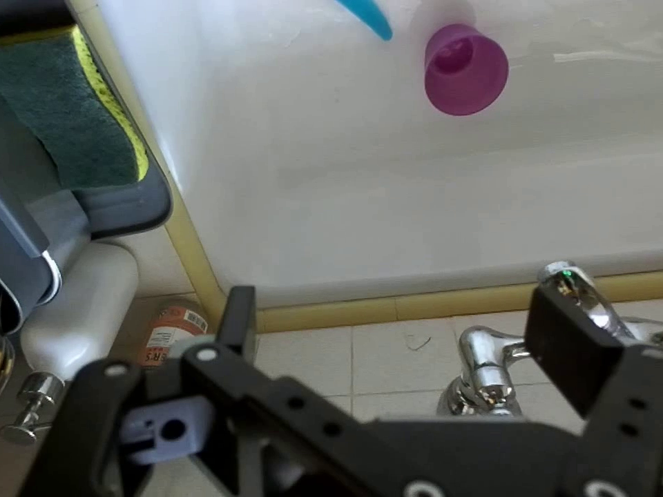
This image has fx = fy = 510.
pixel 437,142 camera distance - 62 cm.
dist pixel 619,21 to pixel 437,142 - 21 cm.
pixel 110,222 distance from lens - 44 cm.
pixel 619,21 distance from lens - 54 cm.
